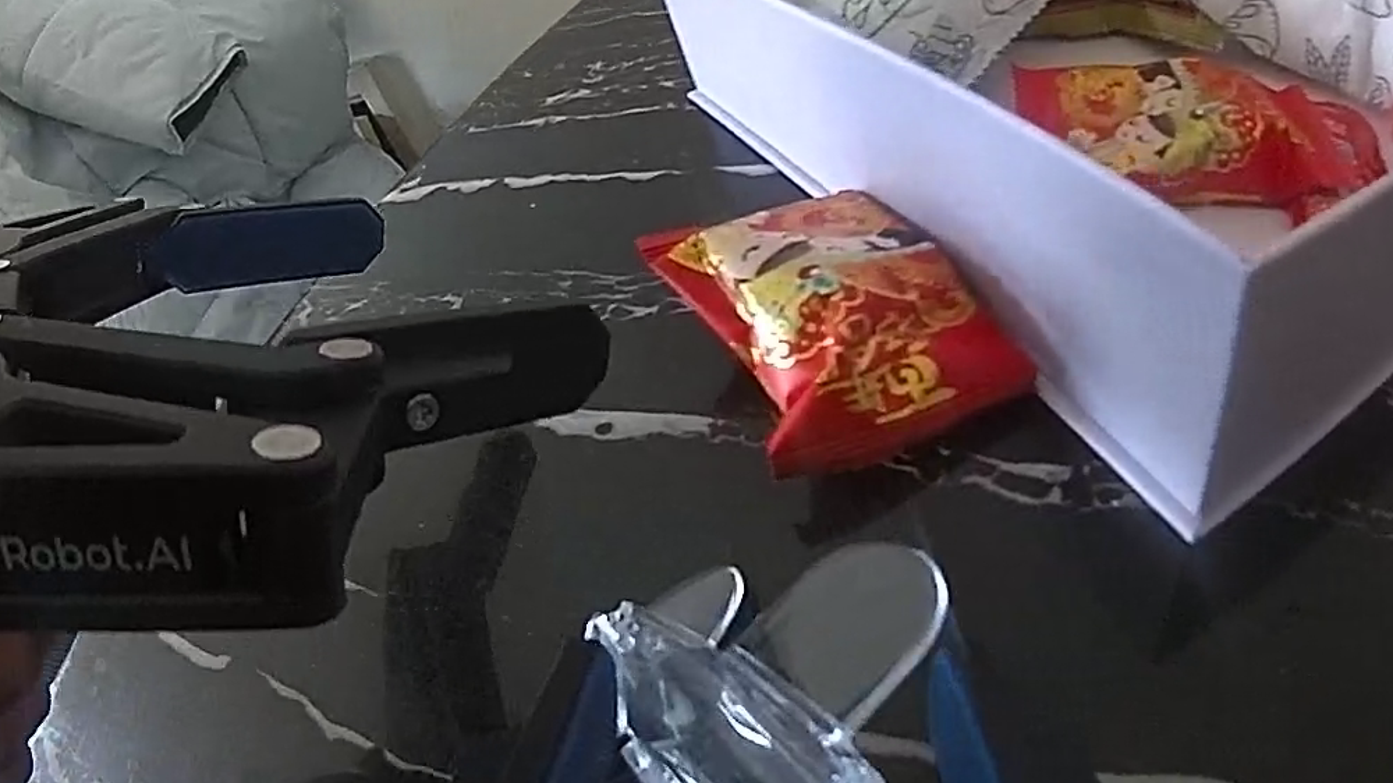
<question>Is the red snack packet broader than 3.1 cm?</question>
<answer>yes</answer>
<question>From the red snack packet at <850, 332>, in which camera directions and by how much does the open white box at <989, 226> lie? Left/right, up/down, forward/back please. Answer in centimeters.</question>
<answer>right by 2.5 cm, up by 1.9 cm, back by 0.3 cm</answer>
